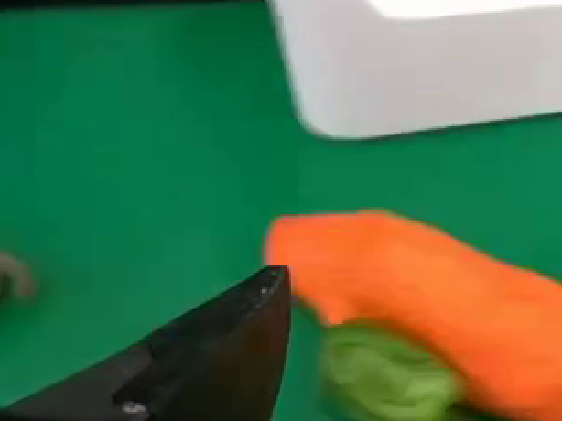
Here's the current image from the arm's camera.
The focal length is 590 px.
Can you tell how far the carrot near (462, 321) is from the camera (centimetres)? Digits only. 14.7
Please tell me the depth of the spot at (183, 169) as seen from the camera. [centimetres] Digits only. 25.5
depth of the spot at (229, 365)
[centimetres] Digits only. 7.8
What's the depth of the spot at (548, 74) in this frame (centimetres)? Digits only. 22.9
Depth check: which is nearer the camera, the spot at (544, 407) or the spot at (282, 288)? spot at (282, 288)
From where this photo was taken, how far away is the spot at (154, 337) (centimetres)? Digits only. 8.0
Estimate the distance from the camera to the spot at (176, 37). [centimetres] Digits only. 34.7
